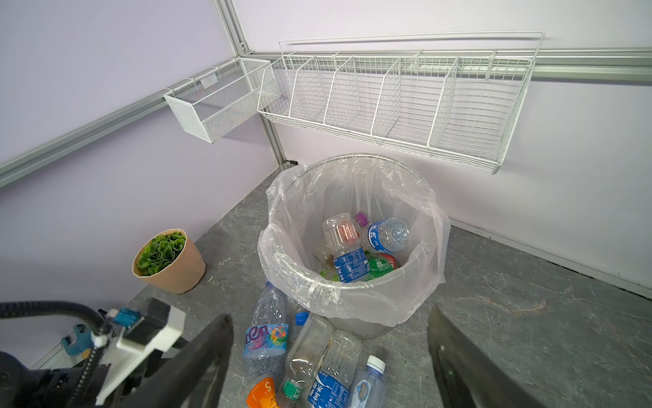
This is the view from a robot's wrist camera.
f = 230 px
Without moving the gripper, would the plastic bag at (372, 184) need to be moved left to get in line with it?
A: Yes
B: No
A
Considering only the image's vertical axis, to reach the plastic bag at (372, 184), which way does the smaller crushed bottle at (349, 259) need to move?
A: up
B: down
A
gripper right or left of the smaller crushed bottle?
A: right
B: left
B
